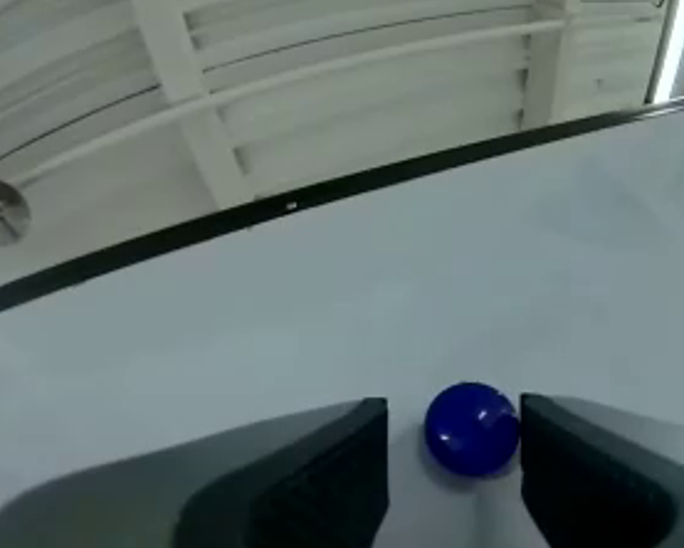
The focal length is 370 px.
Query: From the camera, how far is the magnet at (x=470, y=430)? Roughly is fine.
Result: approximately 9 centimeters
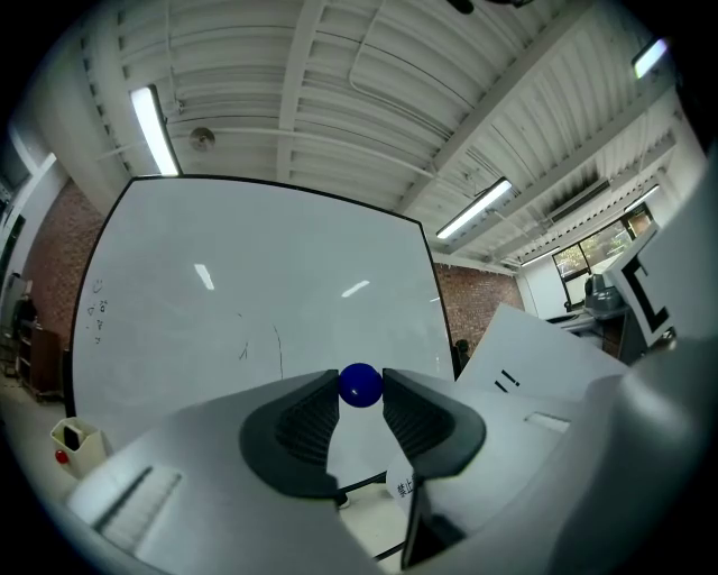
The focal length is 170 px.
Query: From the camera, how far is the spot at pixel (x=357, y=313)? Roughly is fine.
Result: approximately 45 centimeters
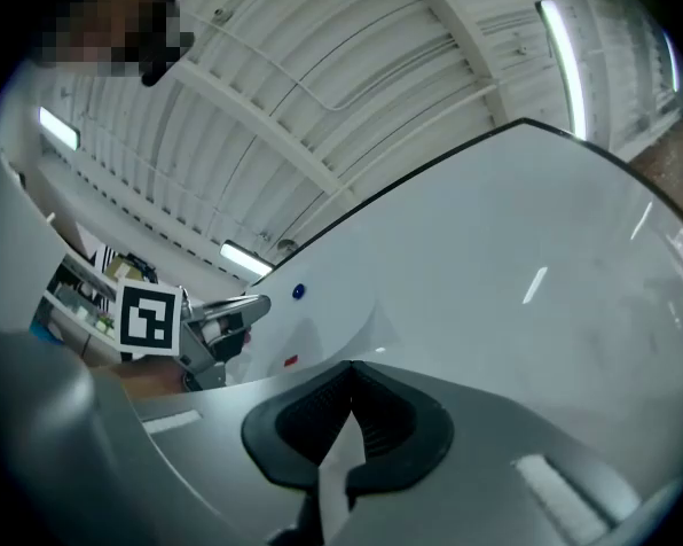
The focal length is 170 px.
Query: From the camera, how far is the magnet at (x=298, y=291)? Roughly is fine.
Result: approximately 30 centimeters
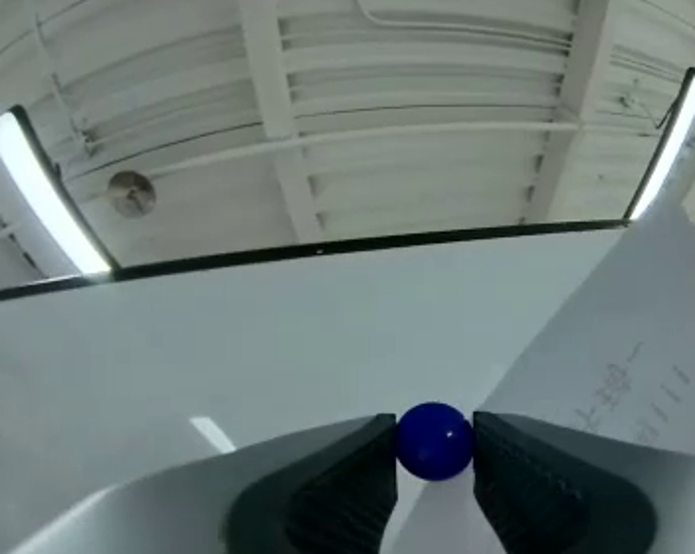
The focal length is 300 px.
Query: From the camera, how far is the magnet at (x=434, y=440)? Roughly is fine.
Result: approximately 9 centimeters
